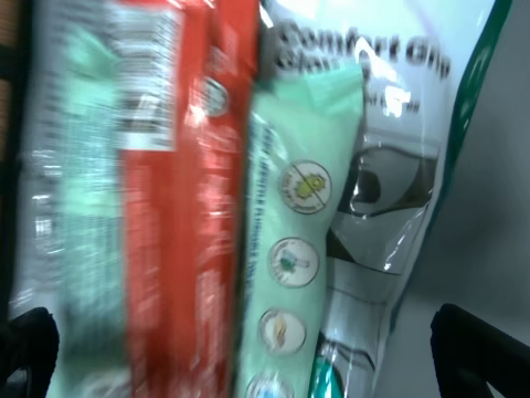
What move in the plane normal to the approach direction makes the tool tip face the green package at 306,108 head-on, in inches?
Answer: right 0.6 and up 2.1
What's the remaining forward stroke to the green package at 306,108, in inches? Just the number.
Answer: 0.7
